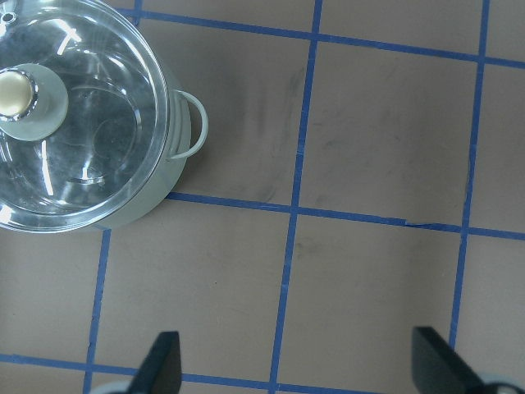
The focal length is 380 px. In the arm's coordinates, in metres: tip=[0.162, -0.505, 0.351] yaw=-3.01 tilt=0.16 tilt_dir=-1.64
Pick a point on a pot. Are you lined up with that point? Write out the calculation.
Pot: at (74, 170)
Spot straight below the gripper: (266, 257)
Offset right in the image ≈ -0.199 m
Offset up in the image ≈ 0.104 m
Image right, in the arm's axes = (cos(yaw), sin(yaw)) = (cos(-3.01), sin(-3.01)) = (-0.991, -0.131)
Image up, in the arm's axes = (-sin(yaw), cos(yaw)) = (0.131, -0.991)
Move = offset right × image right + offset up × image up = -0.199 × (-0.991, -0.131) + 0.104 × (0.131, -0.991) = (0.211, -0.077) m
Target = tip + move = (0.162, -0.505) + (0.211, -0.077) = (0.373, -0.582) m
Distance to move = √(0.211² + (-0.077)²) = 0.225 m
Lined up (within 0.02 m)? 0.225 ≥ 0.02, so no
